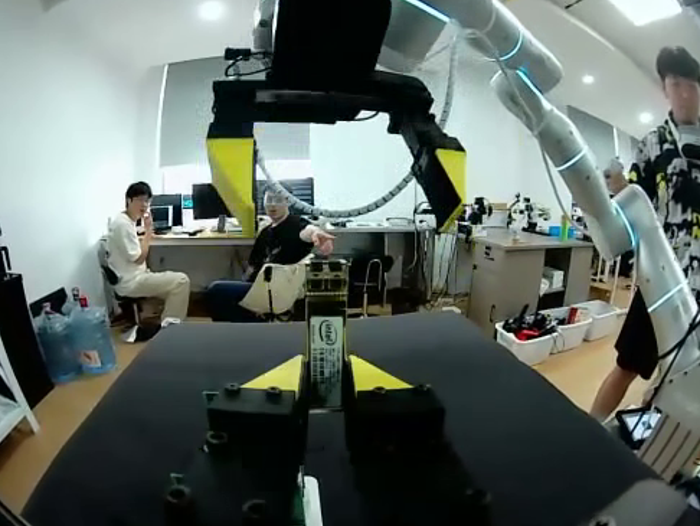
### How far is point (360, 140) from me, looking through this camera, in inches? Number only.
109.5

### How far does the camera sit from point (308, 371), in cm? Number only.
10.1

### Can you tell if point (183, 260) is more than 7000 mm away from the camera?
no

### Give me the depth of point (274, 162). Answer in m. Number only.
2.729

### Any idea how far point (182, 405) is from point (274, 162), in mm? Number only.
2703

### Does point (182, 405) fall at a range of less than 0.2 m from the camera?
no

